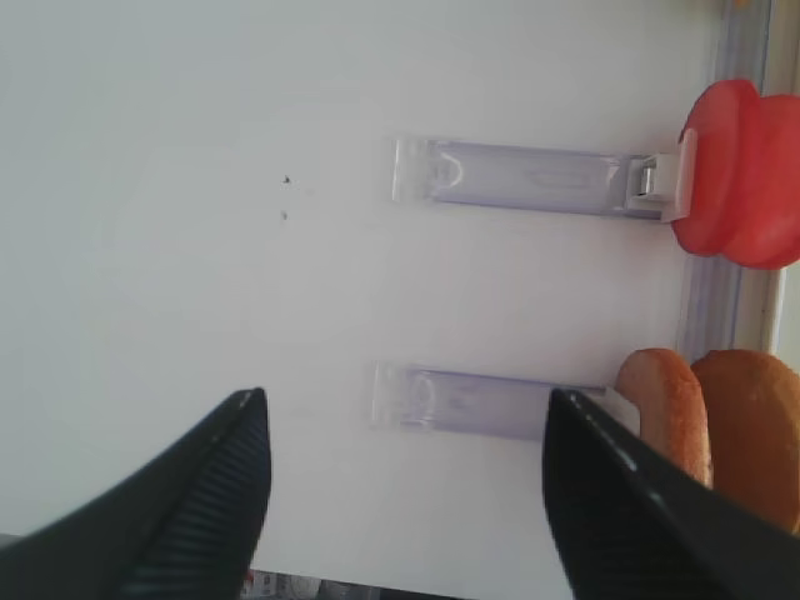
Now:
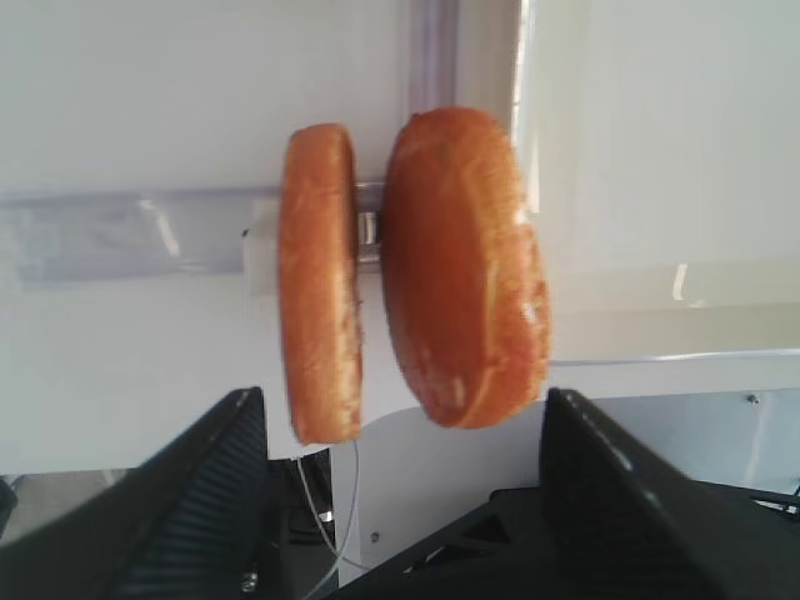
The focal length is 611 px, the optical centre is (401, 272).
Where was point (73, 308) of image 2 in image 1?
[418, 450]
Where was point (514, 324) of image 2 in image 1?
out of view
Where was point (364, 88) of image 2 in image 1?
[653, 329]
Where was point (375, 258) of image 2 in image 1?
hidden
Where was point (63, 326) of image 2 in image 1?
[407, 463]
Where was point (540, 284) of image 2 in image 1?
out of view
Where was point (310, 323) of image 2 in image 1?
[688, 463]
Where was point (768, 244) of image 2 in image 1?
out of view
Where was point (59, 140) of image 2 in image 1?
[448, 335]
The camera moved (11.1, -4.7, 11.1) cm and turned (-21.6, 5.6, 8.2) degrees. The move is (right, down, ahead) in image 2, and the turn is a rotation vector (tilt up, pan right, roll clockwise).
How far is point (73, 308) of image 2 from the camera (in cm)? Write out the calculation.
Match in image 1: (418, 450)
Lens distortion: small
With the camera's turn undone = (418, 450) rotated by (21.6, -5.6, -8.2) degrees = (366, 216)
Shift in x = 366 - 73 = 293 px
Pixels from centre = 366 - 401 = -35 px
Depth = (focal length × move right - pixels from centre × move ahead) / shift = (611 × 11.1 - (-35) × 11.1) / 293 = (6782.1 - (-388.5)) / 293 = 7170.6 / 293 = 24.5 cm
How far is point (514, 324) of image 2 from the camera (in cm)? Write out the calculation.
Match in image 1: out of view, so can't triangulate
Depth ≈ 15.2 cm
